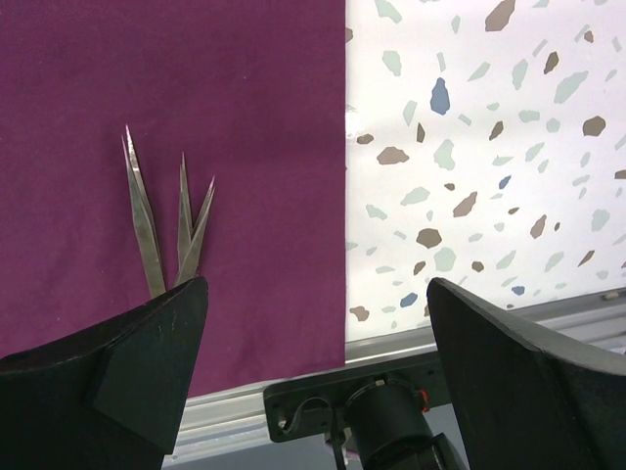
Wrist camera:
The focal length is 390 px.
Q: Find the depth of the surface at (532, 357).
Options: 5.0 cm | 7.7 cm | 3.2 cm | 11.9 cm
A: 7.7 cm
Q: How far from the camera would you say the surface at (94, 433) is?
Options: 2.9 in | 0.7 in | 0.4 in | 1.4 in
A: 2.9 in
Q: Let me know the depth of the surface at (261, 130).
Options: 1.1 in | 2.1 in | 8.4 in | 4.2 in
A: 8.4 in
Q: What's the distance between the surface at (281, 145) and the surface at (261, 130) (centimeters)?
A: 1.4 cm
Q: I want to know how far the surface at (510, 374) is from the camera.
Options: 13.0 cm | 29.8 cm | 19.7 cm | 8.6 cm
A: 8.6 cm
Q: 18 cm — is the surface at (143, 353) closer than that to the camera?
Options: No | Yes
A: Yes
